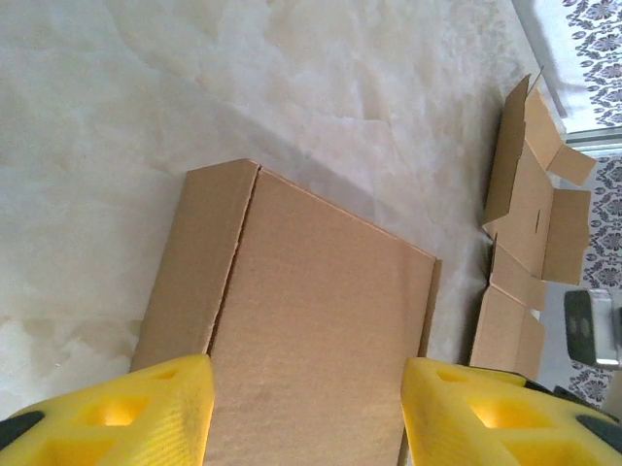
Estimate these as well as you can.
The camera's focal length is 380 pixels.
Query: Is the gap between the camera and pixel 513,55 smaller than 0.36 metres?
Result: No.
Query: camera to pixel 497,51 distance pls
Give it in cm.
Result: 41.1 centimetres.
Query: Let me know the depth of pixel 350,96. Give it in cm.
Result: 24.7 centimetres.
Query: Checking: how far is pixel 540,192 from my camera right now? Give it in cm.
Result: 54.7 centimetres.
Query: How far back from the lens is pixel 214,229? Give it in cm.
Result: 14.2 centimetres.
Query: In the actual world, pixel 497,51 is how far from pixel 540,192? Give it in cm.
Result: 23.4 centimetres.
